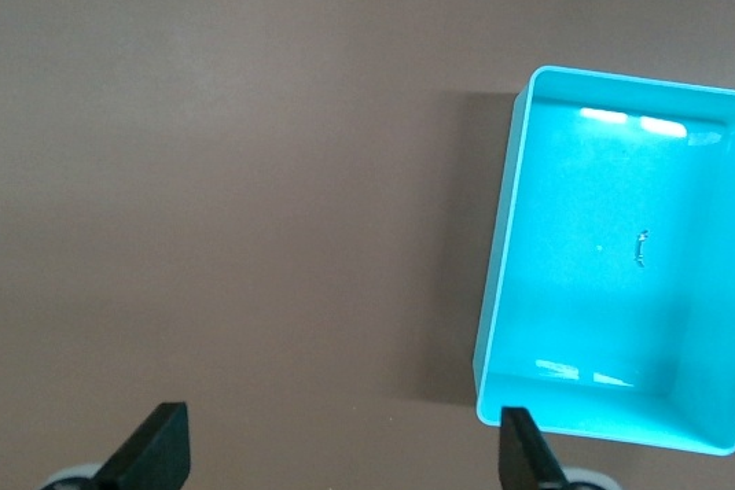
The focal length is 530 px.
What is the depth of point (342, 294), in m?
0.576
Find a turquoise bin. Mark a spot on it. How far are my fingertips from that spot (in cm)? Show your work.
Where the fingertips would meet: at (348, 417), depth: about 16.4 cm
Turquoise bin: at (647, 195), depth: about 55.4 cm
Ahead = object depth - fingertip depth = 55.4 - 16.4 = 39.0 cm
Right of the fingertips: about 28.7 cm
Down from the fingertips: about -9.0 cm
Straight-line distance = sqrt(ahead^2 + right^2 + down^2) = sqrt(39.0^2 + 28.7^2 + (-9.0)^2) = 49.3 cm
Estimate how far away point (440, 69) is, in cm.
54.5
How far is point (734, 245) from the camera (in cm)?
51.2
